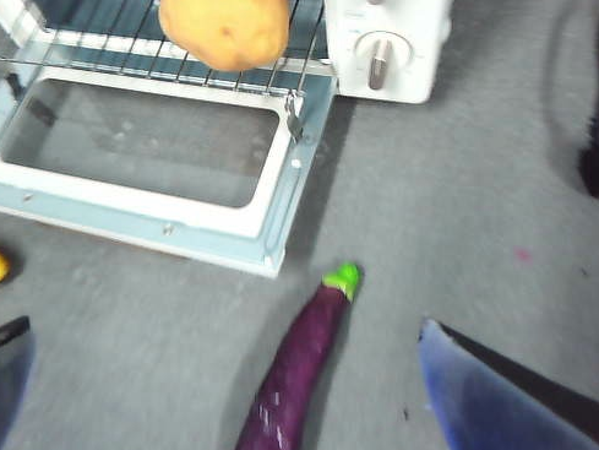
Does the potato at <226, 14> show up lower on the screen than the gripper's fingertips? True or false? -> false
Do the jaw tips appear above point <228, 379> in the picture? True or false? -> true
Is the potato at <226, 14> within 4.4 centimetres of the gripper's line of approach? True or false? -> false
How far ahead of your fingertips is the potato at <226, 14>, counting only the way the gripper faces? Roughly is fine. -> approximately 9 inches
